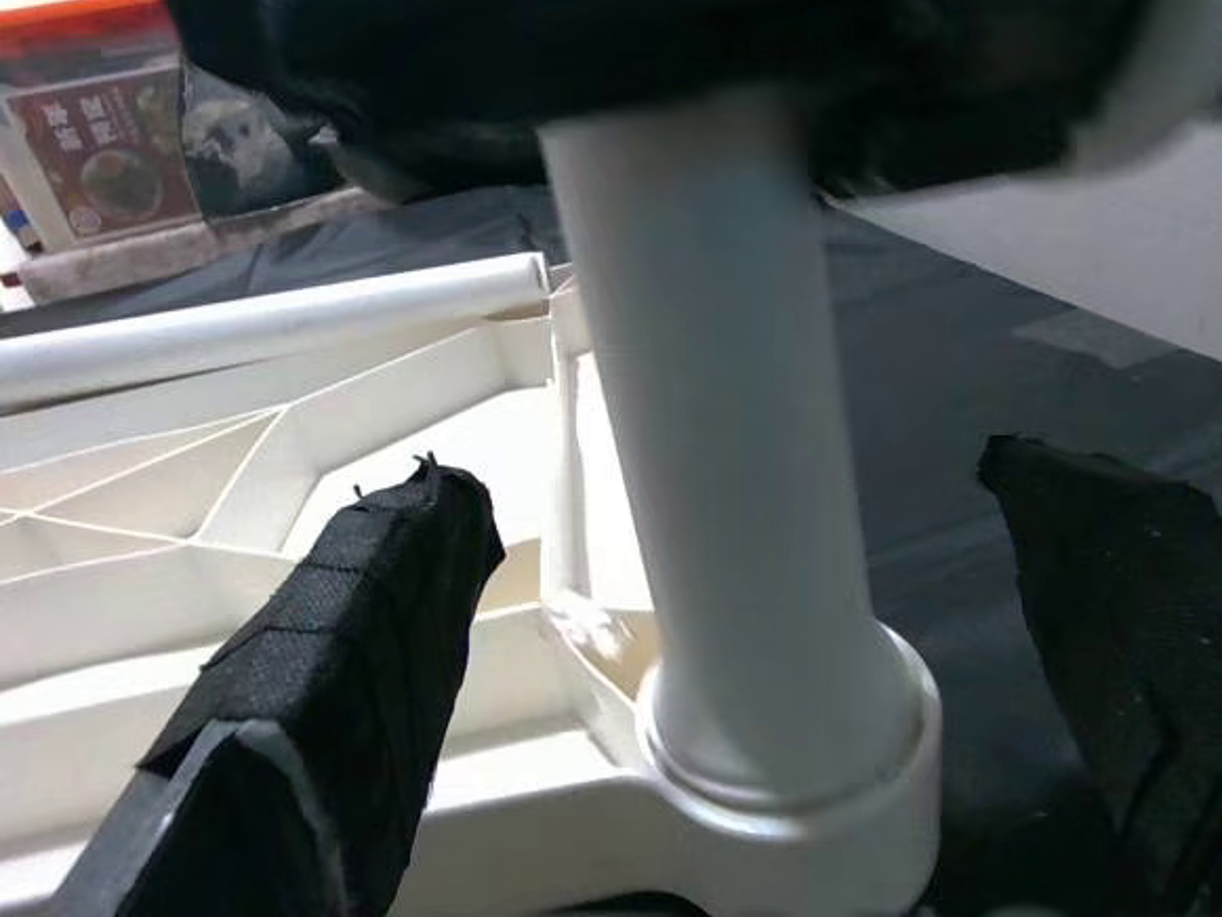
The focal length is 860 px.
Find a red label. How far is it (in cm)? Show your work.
Position in the image: (106, 144)
Endpoints: (92, 81), (117, 231)
Apparent span = sqrt((117 - 92)**2 + (231 - 81)**2) = 152 px
Physical span ~ 17.2 cm
Depth = focal length * physical span / apparent span = 860 * 17.2 / 152 = 97.3 cm
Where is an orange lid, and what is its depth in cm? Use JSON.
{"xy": [38, 34], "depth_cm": 97.3}
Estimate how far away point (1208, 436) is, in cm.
27.9
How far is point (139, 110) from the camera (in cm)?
101.1
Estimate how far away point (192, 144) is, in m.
1.017
